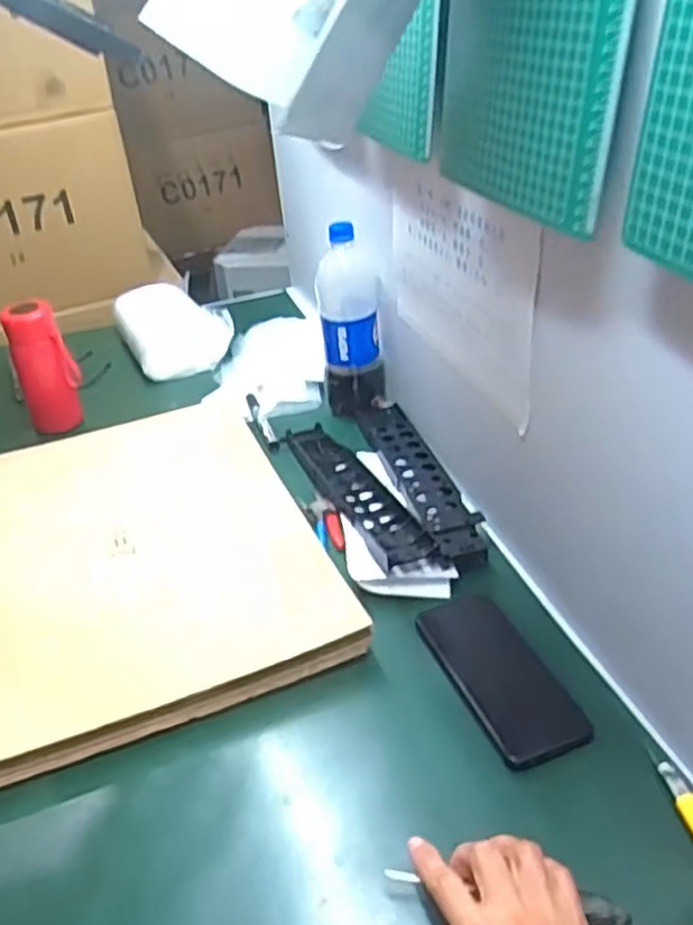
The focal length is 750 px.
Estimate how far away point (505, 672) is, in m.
0.66
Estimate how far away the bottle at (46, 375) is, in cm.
103.2
